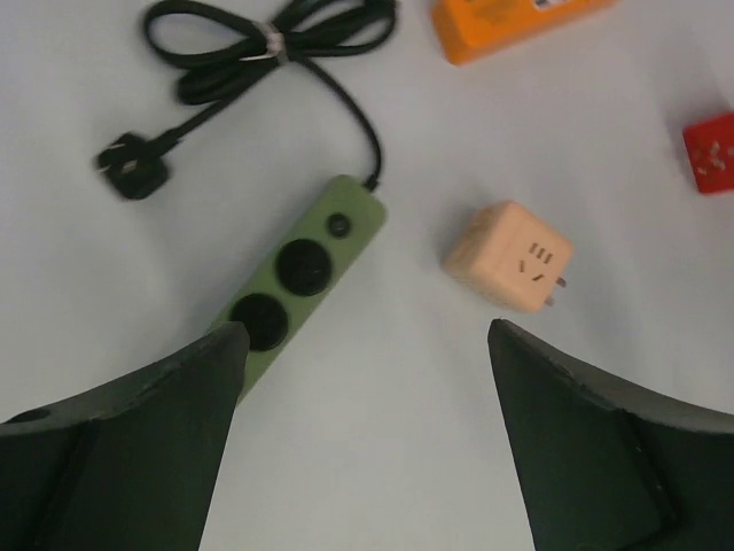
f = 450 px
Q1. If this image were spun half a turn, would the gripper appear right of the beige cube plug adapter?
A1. yes

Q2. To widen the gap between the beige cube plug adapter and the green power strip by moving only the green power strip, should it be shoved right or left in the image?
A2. left

